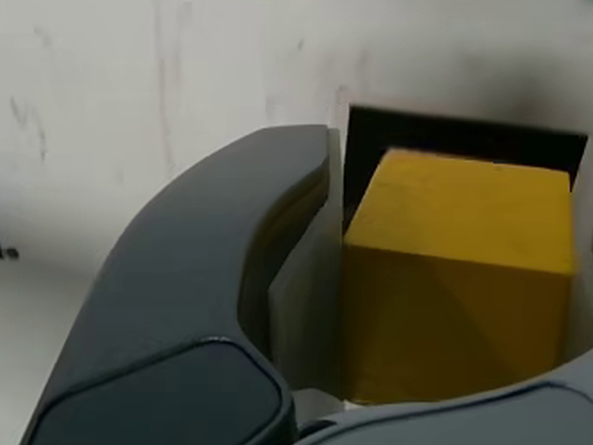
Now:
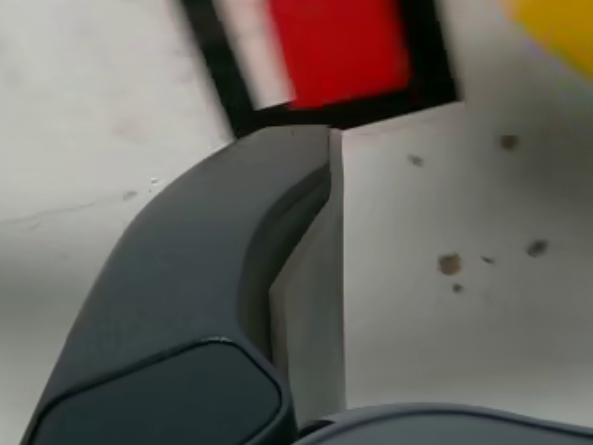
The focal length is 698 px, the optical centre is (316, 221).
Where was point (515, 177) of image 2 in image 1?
hidden
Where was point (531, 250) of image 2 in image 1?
out of view
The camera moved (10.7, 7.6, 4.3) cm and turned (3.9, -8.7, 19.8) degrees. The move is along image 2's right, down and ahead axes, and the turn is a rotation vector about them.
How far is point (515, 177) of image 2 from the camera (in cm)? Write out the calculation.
Match in image 1: hidden, so can't triangulate
Depth by eye ≈ 29.3 cm
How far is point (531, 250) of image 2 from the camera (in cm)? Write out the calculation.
Match in image 1: out of view, so can't triangulate
Depth by eye ≈ 31.1 cm
